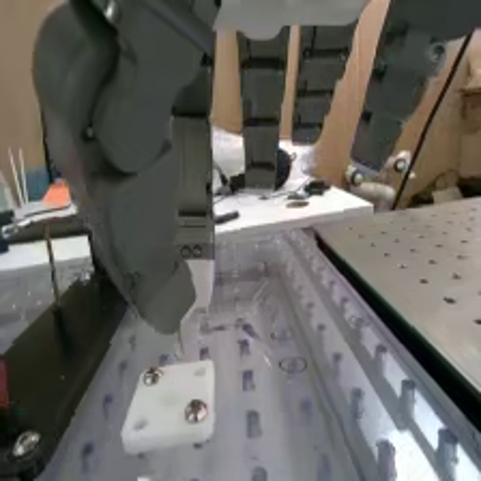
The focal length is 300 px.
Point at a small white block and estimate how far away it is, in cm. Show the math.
Position in the image: (172, 406)
Edges: (129, 407), (213, 407)
Apparent size = 213 - 129 = 84 px
Physical size ≈ 4.0 cm
Depth = focal length * physical size / apparent size = 300 * 4.0 / 84 = 14.3 cm
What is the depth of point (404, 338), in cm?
18.2
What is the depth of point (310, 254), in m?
0.29
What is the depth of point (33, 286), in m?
0.31
